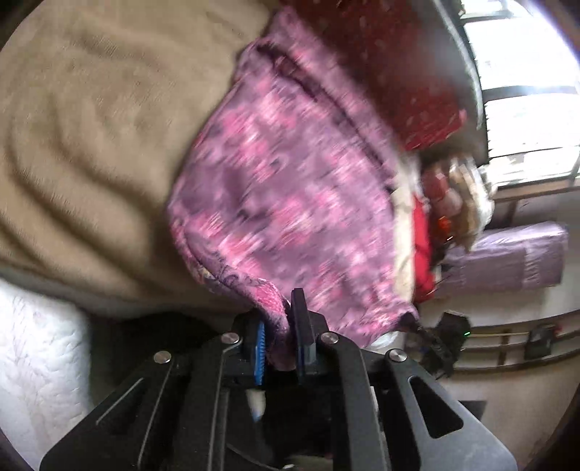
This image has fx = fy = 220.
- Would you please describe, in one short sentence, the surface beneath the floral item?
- It is lying on a beige or tan fabric surface.
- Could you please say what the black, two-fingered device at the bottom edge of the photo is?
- A gripper
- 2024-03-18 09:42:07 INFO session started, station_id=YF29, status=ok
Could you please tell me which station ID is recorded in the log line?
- YF29
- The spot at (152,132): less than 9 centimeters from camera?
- no
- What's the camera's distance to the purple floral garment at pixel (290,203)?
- The purple floral garment at pixel (290,203) sits about 21.0 centimeters away.
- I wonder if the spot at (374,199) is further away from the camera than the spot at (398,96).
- no
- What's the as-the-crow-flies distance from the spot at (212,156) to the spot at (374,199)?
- That's roughly 31.0 centimeters.
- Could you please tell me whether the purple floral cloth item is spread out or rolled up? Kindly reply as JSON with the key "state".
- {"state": "spread out"}
